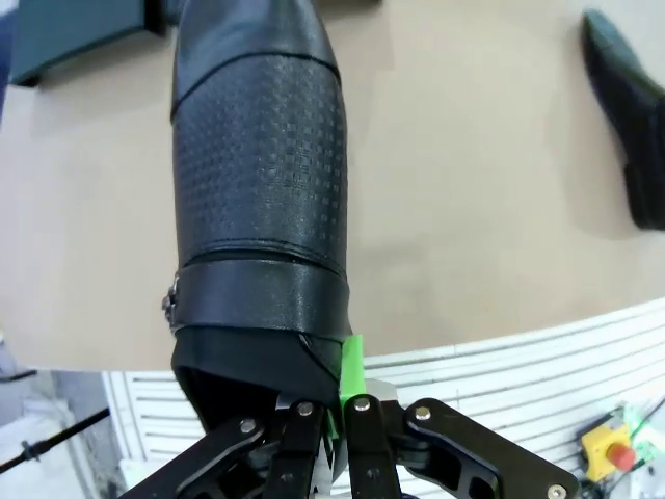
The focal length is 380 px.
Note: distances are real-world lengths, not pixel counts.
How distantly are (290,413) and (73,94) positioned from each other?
0.475 m

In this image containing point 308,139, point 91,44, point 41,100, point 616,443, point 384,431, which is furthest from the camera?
point 616,443

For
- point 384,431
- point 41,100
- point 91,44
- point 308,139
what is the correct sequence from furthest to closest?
point 41,100, point 91,44, point 308,139, point 384,431

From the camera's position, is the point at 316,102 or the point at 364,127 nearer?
the point at 316,102

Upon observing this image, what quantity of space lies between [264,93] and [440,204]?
0.256m

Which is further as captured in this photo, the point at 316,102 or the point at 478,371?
the point at 478,371

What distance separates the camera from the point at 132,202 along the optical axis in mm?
354

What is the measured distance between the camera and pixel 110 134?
14.00 inches

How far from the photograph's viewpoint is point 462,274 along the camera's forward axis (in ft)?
1.117

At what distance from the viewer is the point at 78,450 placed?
123.9cm

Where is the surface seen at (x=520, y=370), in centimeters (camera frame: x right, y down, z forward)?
(25.8, 16.0, 47.0)

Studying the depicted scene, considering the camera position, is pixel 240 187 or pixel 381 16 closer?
pixel 240 187

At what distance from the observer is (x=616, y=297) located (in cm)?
33.3

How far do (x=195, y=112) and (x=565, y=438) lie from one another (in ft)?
2.069

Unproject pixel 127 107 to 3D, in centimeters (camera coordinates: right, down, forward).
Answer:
(-23.4, -16.7, 35.5)

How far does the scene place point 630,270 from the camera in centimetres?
33.3

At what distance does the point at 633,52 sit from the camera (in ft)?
0.974

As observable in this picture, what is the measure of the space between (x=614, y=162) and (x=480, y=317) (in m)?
0.240

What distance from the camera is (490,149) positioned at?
0.340 m

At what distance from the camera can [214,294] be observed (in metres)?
0.109

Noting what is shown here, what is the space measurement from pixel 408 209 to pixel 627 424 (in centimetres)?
49.8

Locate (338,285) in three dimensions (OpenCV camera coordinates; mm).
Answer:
(1, 10, 125)

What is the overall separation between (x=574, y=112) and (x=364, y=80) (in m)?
0.234
